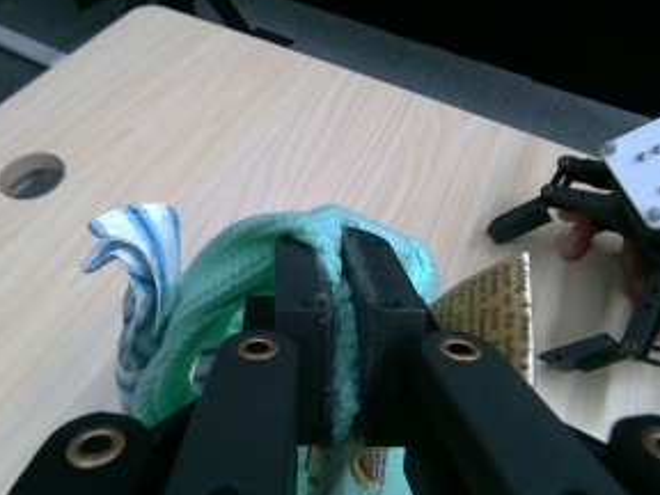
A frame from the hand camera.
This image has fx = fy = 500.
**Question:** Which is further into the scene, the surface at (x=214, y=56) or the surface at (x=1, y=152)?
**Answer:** the surface at (x=214, y=56)

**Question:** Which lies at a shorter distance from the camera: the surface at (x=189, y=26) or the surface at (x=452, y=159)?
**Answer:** the surface at (x=452, y=159)

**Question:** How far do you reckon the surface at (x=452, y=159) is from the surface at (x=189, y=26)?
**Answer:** 29.7 centimetres

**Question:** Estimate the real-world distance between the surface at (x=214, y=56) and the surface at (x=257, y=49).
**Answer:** 4.4 centimetres

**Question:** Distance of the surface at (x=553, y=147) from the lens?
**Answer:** 44.5 centimetres

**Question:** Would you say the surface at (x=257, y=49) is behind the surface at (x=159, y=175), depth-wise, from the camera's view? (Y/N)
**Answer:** Y

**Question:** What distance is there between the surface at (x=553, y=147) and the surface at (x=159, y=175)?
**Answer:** 33.3 centimetres

